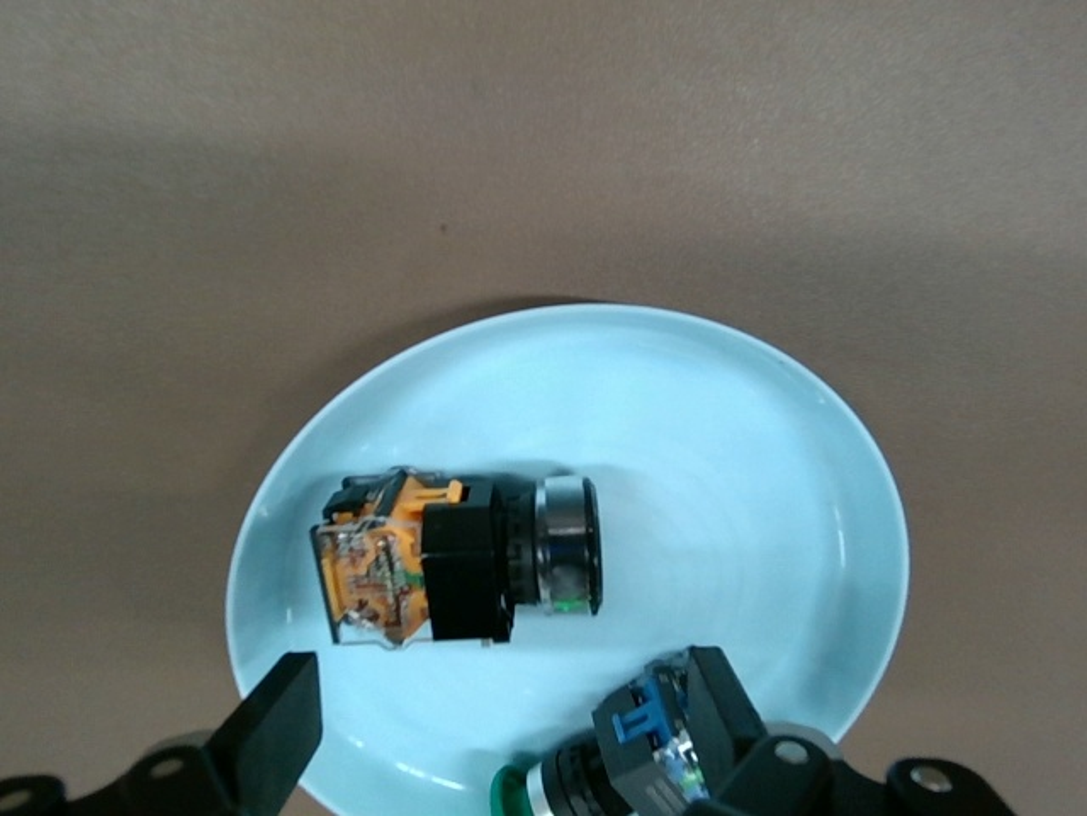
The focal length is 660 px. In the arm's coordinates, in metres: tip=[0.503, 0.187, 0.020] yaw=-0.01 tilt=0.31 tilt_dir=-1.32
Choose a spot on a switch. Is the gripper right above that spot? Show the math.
Switch: pixel (445, 561)
Spot straight below the gripper: (504, 588)
Gap right in the image ≈ -0.012 m
Gap up in the image ≈ 0.031 m
Image right, in the arm's axes = (cos(yaw), sin(yaw)) = (cos(-0.01), sin(-0.01)) = (1.000, -0.010)
Image up, in the arm's axes = (-sin(yaw), cos(yaw)) = (0.010, 1.000)
Move = gap right × image right + gap up × image up = -0.012 × (1.000, -0.010) + 0.031 × (0.010, 1.000) = (-0.012, 0.031) m
Target = tip + move = (0.503, 0.187) + (-0.012, 0.031) = (0.491, 0.218) m
Distance to move = √((-0.012)² + 0.031²) = 0.033 m
Lined up (within 0.02 m)? 0.033 ≥ 0.02, so no
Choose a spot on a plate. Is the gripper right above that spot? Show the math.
Plate: pixel (748, 458)
Spot straight below the gripper: (504, 588)
Gap right in the image ≈ 0.070 m
Gap up in the image ≈ 0.038 m
Image right, in the arm's axes = (cos(yaw), sin(yaw)) = (cos(-0.01), sin(-0.01)) = (1.000, -0.010)
Image up, in the arm's axes = (-sin(yaw), cos(yaw)) = (0.010, 1.000)
Move = gap right × image right + gap up × image up = 0.070 × (1.000, -0.010) + 0.038 × (0.010, 1.000) = (0.070, 0.037) m
Target = tip + move = (0.503, 0.187) + (0.070, 0.037) = (0.573, 0.224) m
Distance to move = √(0.070² + 0.037²) = 0.079 m
Lined up (within 0.02 m)? 0.079 ≥ 0.02, so no
